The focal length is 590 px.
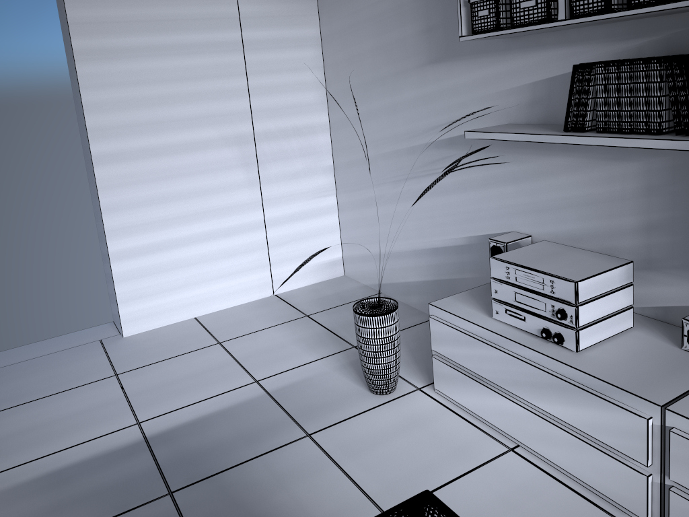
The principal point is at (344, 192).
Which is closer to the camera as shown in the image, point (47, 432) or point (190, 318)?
point (47, 432)

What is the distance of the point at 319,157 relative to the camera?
14.5 ft

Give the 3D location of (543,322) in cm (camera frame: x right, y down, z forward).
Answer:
(76, 50, 226)

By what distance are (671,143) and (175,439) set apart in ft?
7.64

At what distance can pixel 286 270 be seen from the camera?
4.39m

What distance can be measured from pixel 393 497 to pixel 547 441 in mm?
605

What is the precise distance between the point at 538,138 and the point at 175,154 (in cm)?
241

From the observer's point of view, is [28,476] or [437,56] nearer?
[28,476]

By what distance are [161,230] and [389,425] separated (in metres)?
2.05

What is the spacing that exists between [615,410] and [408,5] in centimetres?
235

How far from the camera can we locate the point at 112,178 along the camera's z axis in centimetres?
370

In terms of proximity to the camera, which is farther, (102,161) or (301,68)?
(301,68)

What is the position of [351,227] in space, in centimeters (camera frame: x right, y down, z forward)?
(5, 26, 442)

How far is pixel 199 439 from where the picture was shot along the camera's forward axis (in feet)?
8.66

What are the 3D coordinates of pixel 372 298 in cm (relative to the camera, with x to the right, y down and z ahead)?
(14, 52, 292)

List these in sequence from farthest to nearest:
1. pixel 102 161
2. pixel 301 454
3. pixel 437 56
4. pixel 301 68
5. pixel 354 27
pixel 301 68, pixel 354 27, pixel 102 161, pixel 437 56, pixel 301 454

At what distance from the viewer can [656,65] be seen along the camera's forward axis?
6.43 feet

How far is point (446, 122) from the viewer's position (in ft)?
10.7

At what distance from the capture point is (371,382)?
282 cm

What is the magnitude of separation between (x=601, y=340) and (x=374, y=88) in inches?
85.2

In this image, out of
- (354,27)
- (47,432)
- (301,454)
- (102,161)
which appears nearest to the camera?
(301,454)

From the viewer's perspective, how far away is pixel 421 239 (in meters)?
3.67

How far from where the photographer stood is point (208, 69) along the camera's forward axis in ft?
12.9
